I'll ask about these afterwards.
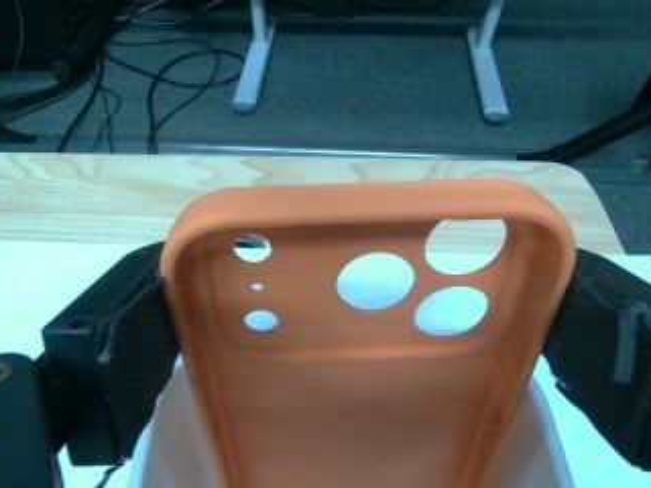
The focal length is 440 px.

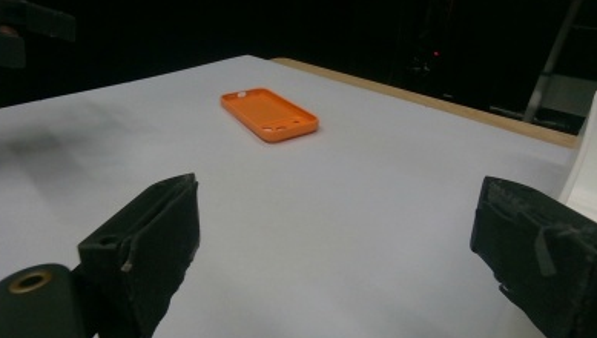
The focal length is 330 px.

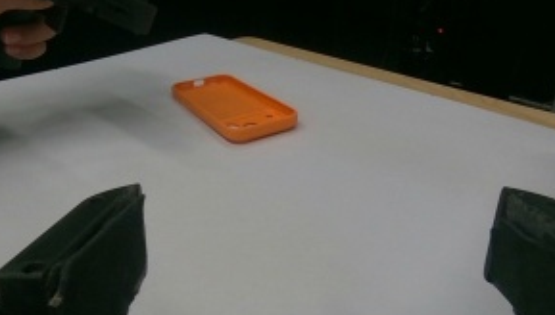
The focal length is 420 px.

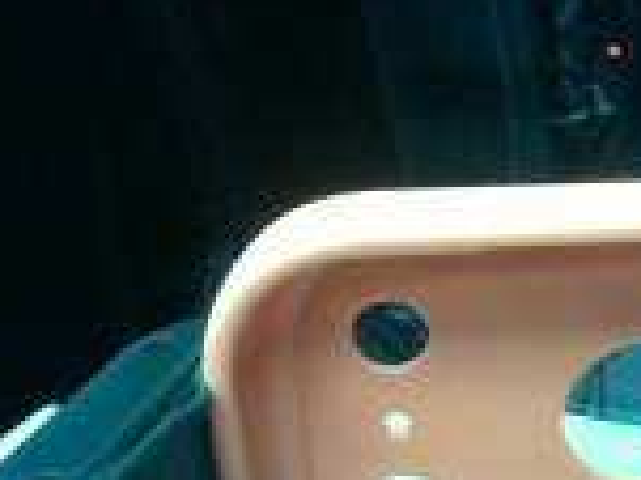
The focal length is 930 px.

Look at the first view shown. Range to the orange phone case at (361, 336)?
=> 3.8 in.
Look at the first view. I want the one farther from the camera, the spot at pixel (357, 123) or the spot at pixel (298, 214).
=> The spot at pixel (357, 123).
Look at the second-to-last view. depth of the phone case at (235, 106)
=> 17.1 in.
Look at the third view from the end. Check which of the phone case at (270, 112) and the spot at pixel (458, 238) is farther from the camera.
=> The phone case at (270, 112).
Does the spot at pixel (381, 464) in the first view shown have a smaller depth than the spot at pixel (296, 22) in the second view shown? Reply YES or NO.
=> YES.
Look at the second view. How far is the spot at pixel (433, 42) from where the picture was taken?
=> 77.8 in.
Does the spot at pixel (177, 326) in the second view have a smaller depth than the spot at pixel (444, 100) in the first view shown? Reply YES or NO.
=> YES.
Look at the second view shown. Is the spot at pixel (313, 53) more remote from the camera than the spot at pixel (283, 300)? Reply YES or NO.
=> YES.
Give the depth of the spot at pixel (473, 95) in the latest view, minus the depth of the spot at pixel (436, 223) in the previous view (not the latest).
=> 46.1 in.
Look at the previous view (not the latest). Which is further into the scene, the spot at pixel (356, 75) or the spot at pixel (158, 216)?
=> The spot at pixel (356, 75).
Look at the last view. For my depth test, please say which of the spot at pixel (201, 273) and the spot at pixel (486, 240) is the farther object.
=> The spot at pixel (201, 273).
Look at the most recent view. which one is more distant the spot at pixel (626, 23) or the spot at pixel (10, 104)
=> The spot at pixel (626, 23).
